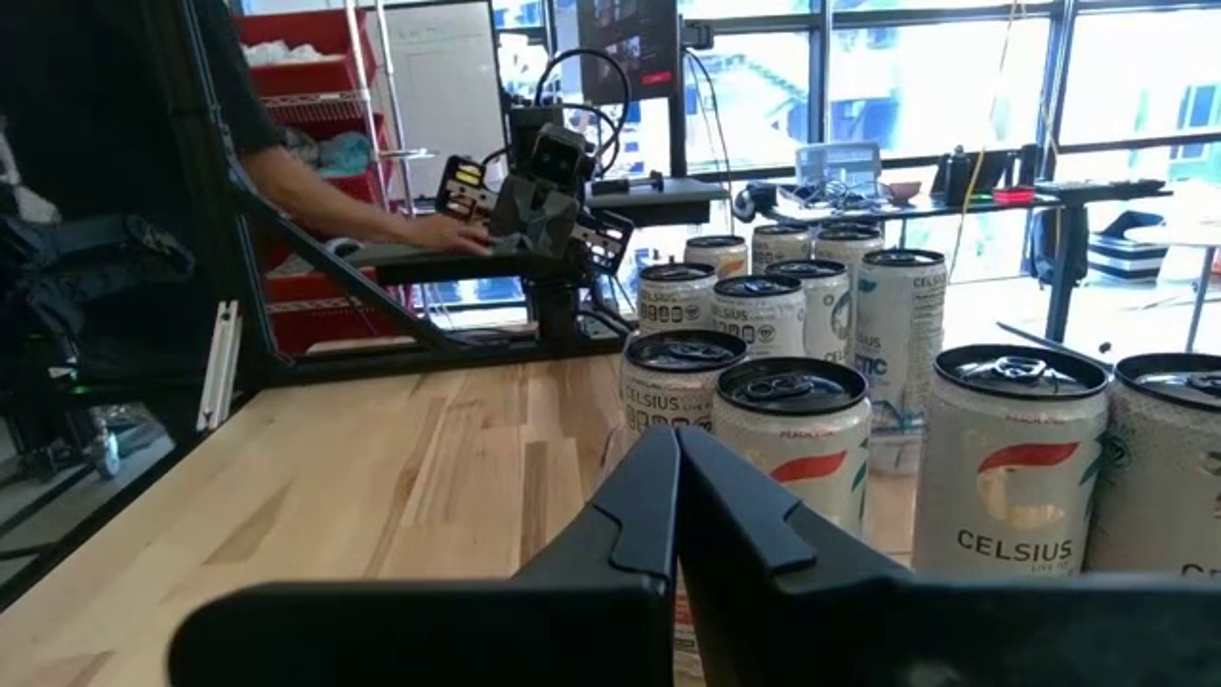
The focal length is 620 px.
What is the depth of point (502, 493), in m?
0.474
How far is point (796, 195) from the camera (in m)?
2.792
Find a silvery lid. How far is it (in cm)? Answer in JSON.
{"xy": [804, 388], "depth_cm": 21.3}
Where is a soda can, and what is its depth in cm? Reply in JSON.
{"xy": [901, 283], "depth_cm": 40.6}
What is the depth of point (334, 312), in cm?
231.7
